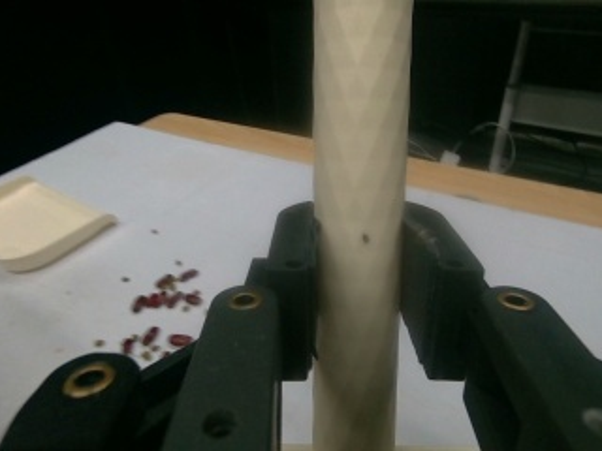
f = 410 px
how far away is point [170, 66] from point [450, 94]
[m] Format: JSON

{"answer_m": 1.10}

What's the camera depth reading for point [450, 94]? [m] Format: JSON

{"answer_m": 1.68}

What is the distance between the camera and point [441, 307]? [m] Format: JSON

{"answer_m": 0.08}

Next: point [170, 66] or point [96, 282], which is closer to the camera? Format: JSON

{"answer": "point [96, 282]"}

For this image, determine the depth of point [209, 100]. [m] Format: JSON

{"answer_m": 1.52}

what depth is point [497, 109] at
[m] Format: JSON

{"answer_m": 1.55}

